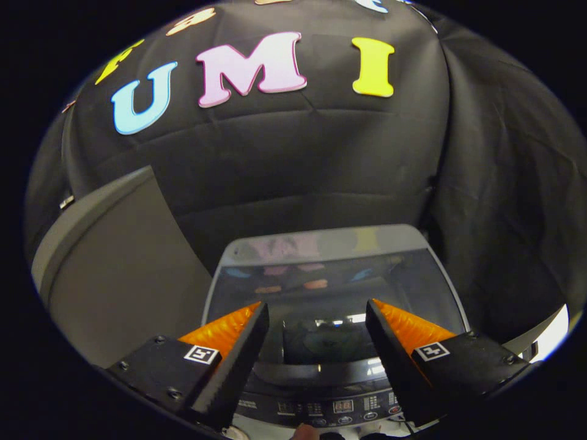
Checking: how far is the spot at 296,194 from my camera right now, in cm?
Answer:
63.4
Give me the depth of the spot at 324,177. I need it in cm.
Answer:
60.1
between the spot at 441,126 and the spot at 147,263 which is further from camera
Answer:
spot at 147,263
Can you tell how far the spot at 253,230 is from the camera, in cm?
Answer:
70.9
Estimate the real-world distance between the spot at 253,230 and the spot at 164,214. I need it in cm.
Answer:
38.1
Could you work out the distance between the spot at 324,177 and the spot at 296,194, in cm?
Answer:
10.8
